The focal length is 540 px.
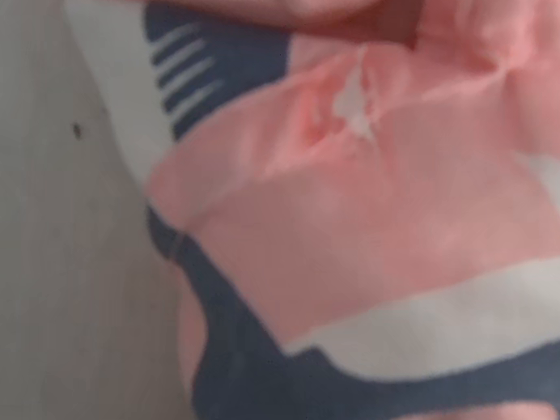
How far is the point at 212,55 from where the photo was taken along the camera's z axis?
5.6 cm

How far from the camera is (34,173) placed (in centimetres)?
7.4

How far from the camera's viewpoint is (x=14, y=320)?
0.076 metres

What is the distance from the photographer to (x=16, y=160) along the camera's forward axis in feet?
0.240
